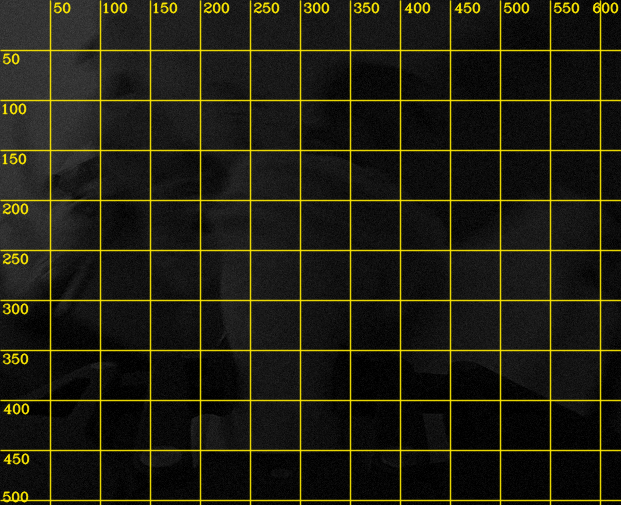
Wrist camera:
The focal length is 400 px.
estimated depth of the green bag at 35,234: 24in
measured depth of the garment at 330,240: 5in
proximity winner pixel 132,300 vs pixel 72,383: pixel 72,383
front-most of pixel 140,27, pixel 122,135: pixel 140,27
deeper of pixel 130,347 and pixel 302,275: pixel 130,347
